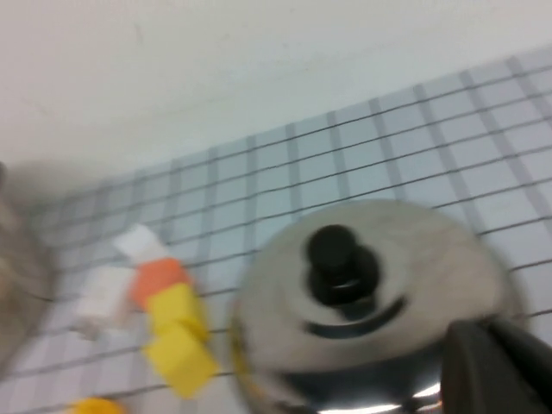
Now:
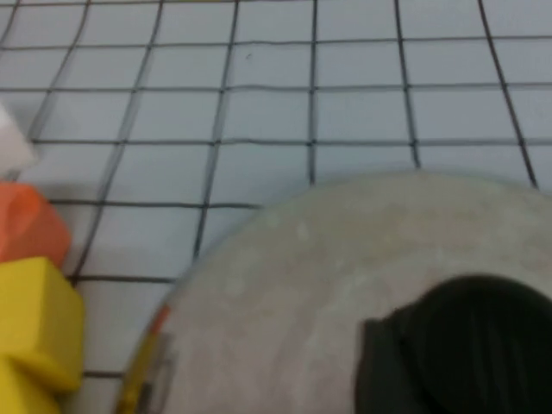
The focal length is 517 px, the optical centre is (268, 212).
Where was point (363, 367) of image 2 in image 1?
on the gripper
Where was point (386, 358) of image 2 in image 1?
on the gripper
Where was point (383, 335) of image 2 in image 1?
on the gripper
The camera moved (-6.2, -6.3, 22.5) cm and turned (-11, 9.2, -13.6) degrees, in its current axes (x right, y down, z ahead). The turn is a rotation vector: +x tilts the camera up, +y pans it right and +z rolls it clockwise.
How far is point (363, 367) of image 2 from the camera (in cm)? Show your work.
In image 1: it moves with the camera, so can't triangulate
Depth by eye ~ 9.2 cm
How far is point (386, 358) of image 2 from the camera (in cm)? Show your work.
In image 1: it moves with the camera, so can't triangulate
Depth by eye ~ 9.4 cm
